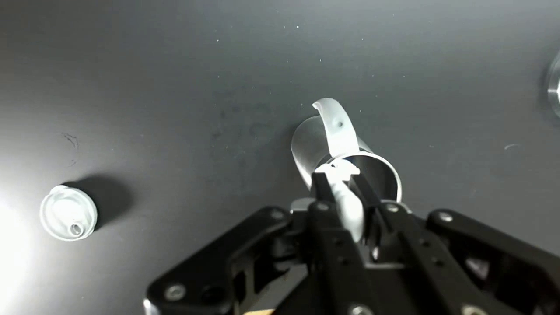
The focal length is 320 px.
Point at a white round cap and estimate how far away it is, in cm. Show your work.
Location: (68, 210)
Edges: (40, 206), (96, 221)
Span in the image = sqrt((96 - 40)^2 + (221 - 206)^2) = 58 px
Actual span ≈ 9.2 cm
Depth = focal length * actual span / span in the image = 320 * 9.2 / 58 = 50.8 cm
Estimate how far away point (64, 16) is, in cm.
46.2
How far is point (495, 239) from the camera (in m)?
0.11
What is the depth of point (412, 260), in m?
0.09
